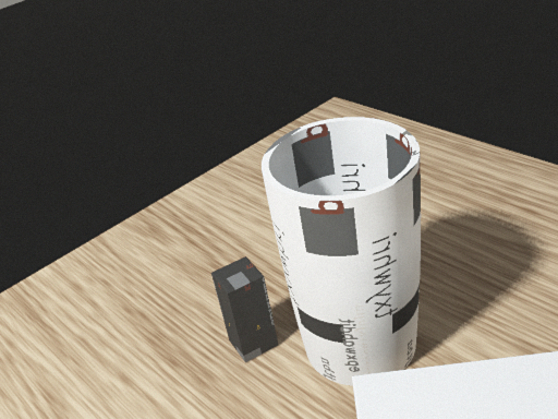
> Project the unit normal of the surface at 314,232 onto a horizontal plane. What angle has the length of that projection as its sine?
89°
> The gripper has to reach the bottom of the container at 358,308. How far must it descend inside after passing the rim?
4.4 inches
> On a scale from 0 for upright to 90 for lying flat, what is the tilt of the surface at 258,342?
0°
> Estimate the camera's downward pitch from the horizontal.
35°
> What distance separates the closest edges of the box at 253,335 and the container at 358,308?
0.4 inches
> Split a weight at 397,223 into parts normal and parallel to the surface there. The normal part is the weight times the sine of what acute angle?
1°
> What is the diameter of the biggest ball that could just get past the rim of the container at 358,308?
2.4 inches
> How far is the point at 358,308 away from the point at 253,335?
2.9 inches
